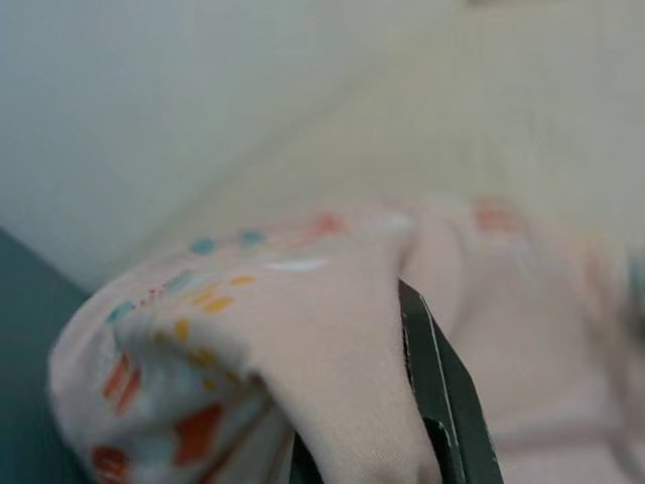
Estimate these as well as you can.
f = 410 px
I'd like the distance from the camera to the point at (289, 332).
7.4 centimetres
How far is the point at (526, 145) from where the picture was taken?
58.4 centimetres
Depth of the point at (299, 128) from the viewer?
92.2 centimetres
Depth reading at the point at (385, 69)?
99.3 centimetres
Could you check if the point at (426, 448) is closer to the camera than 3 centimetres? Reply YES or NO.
NO
